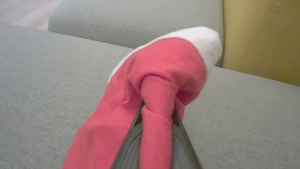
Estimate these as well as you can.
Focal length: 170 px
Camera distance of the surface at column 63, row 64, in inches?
11.5

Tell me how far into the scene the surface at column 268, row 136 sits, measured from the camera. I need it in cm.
21.0

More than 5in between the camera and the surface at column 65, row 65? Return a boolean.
true

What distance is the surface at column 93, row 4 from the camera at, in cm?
53.6

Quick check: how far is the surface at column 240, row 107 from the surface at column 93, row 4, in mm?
508

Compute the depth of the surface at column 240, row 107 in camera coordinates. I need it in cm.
24.3

